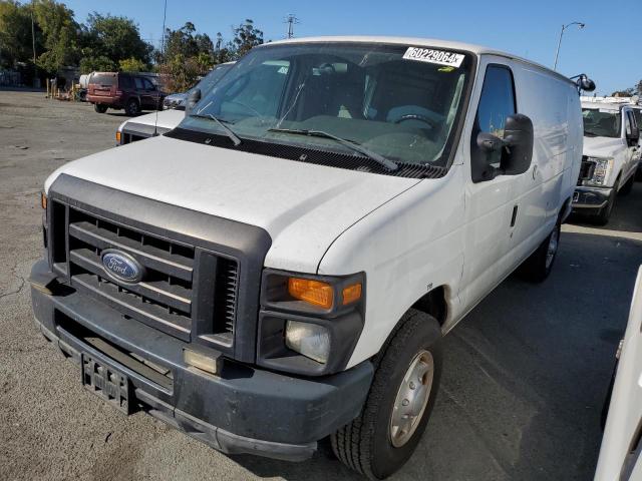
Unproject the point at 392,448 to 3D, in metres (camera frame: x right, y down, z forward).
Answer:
(0.36, 1.05, 2.70)

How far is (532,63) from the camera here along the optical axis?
4348mm

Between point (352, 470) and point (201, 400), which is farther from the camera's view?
point (352, 470)

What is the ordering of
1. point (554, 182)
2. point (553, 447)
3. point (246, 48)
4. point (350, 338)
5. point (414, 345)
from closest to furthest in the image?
1. point (350, 338)
2. point (414, 345)
3. point (553, 447)
4. point (554, 182)
5. point (246, 48)

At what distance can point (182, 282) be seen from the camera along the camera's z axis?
92.5 inches

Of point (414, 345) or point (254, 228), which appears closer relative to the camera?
point (254, 228)

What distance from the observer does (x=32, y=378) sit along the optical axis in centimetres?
341

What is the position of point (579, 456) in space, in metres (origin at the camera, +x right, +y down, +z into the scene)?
(1.50, 1.25, 3.11)

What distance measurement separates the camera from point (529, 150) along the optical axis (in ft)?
10.0

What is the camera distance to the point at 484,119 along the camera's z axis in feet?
10.5

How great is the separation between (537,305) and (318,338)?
12.8 feet

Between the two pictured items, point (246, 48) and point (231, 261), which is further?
point (246, 48)

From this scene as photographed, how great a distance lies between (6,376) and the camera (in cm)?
340

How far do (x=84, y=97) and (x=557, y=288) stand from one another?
33099 mm

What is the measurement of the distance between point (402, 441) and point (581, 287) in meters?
4.08

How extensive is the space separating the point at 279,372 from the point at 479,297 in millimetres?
2041

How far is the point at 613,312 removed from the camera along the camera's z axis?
534 cm

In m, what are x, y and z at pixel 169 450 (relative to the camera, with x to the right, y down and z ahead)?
(-0.82, 1.13, 2.89)

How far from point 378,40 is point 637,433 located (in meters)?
2.61

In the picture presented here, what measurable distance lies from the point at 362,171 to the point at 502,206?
4.36 ft

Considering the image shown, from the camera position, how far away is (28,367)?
3.53 m

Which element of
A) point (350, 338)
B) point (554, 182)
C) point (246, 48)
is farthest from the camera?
point (246, 48)

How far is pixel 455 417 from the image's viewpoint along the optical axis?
336 centimetres
